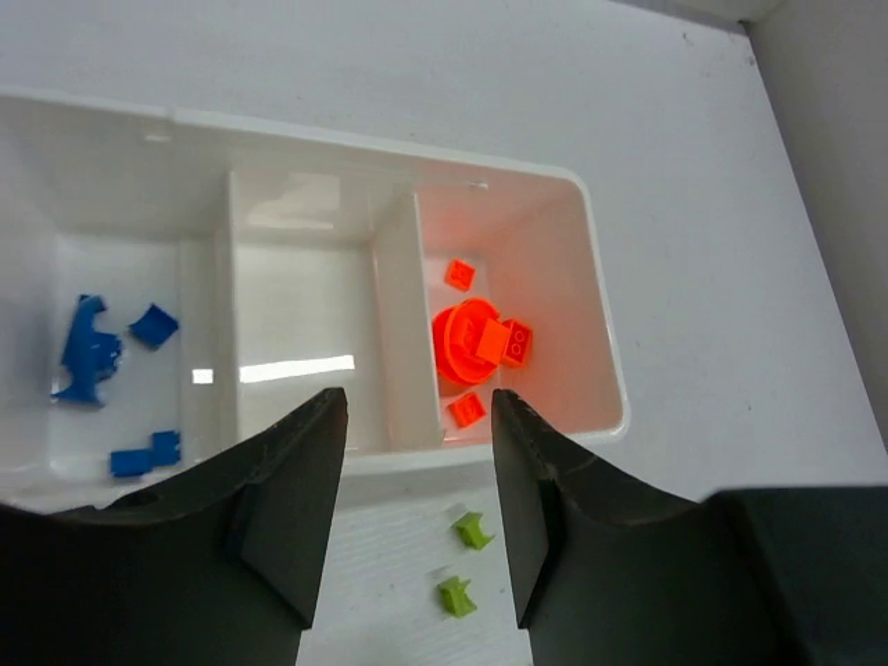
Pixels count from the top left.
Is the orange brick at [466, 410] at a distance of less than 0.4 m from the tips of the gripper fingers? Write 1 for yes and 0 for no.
1

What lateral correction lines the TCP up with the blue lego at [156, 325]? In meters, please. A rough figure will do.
Left 0.14 m.

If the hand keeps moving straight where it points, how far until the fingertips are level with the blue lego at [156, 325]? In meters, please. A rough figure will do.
0.09 m.

